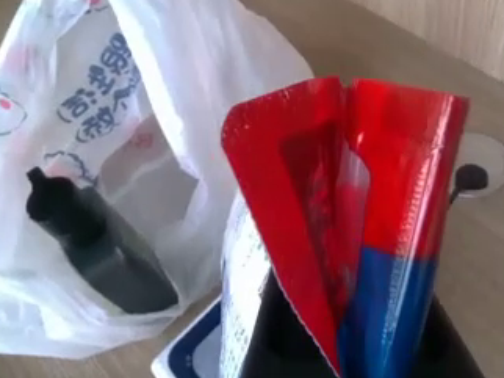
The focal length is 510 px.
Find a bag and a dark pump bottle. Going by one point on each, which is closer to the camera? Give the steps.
Bag: pixel (138, 52), depth ≈ 35.1 cm
Dark pump bottle: pixel (110, 253), depth ≈ 31.1 cm
Compare the depths: 31.1 < 35.1
Answer: dark pump bottle
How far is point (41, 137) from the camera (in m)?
0.45
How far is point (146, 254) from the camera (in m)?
0.34
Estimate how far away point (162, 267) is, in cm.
36.1
